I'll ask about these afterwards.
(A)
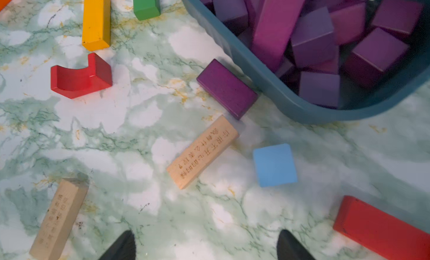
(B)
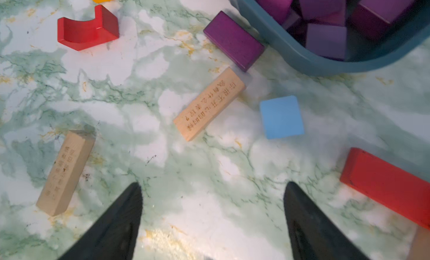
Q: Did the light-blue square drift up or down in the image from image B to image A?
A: Down.
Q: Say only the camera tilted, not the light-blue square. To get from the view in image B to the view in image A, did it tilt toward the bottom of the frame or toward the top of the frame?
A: Toward the top of the frame.
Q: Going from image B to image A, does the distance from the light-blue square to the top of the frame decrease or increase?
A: Increase.
